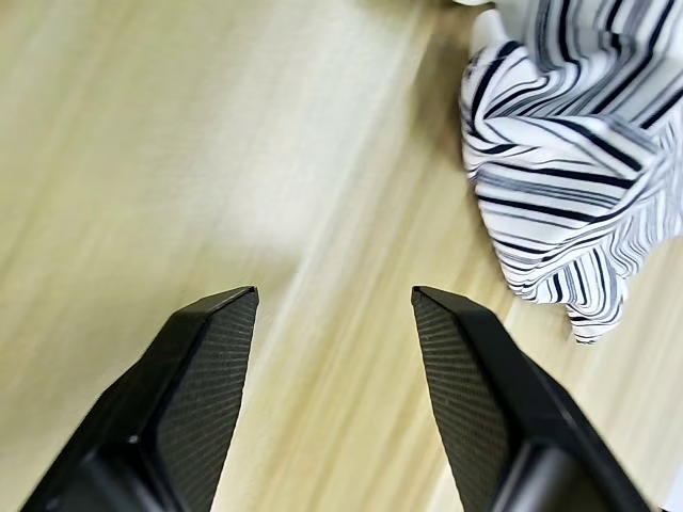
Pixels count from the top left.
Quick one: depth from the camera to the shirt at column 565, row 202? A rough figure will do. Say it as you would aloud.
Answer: One hundred fifty-three millimetres
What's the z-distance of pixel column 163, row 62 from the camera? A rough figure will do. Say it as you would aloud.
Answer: Ninety-eight millimetres
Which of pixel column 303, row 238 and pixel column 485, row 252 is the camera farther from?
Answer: Pixel column 485, row 252
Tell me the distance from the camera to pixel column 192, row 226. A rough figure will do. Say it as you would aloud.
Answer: One hundred eight millimetres
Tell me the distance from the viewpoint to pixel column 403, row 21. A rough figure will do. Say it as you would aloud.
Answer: One hundred thirty-three millimetres
